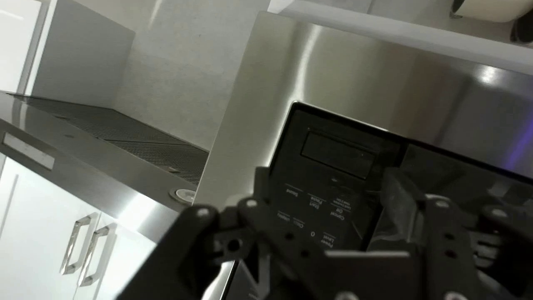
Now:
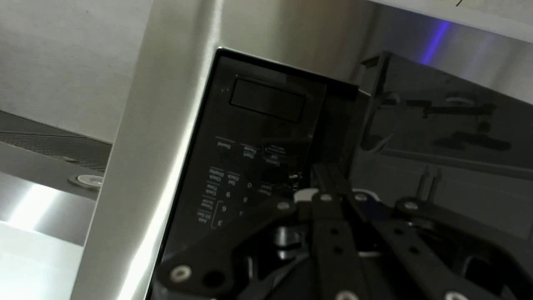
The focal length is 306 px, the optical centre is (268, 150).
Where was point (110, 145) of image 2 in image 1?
[206, 155]
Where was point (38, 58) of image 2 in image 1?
[160, 76]
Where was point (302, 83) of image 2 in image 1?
[375, 141]
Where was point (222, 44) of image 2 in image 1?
[301, 99]
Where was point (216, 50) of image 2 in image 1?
[292, 103]
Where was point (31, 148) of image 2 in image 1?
[146, 157]
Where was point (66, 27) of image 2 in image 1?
[183, 49]
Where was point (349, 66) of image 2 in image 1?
[429, 128]
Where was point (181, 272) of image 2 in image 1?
on the gripper
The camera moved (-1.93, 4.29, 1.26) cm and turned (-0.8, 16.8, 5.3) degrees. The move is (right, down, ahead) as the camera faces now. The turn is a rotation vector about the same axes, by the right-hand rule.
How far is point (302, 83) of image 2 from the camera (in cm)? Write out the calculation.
Same point in image 1: (375, 141)
Lens distortion: small
Corrected for the turn = (375, 141) rotated by (0.8, -16.8, -5.3) degrees = (280, 132)
Shift in y = 132 − 83 = 49 px
Pixels from centre = 132 − 150 = -18 px
Depth = (focal length × move down − pixels from centre × move ahead) / shift = (306 × 4.29 − (-18) × 1.26) / 49 = (1312.74 − (-22.68)) / 49 = 1335.42 / 49 = 27.3 cm
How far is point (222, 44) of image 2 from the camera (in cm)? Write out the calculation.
Same point in image 1: (301, 99)
Lens distortion: small
Corrected for the turn = (301, 99) rotated by (0.8, -16.8, -5.3) degrees = (205, 95)
Shift in y = 95 − 44 = 51 px
Pixels from centre = 95 − 150 = -55 px
Depth = (focal length × move down − pixels from centre × move ahead) / shift = (306 × 4.29 − (-55) × 1.26) / 51 = (1312.74 − (-69.3)) / 51 = 1382.04 / 51 = 27.1 cm
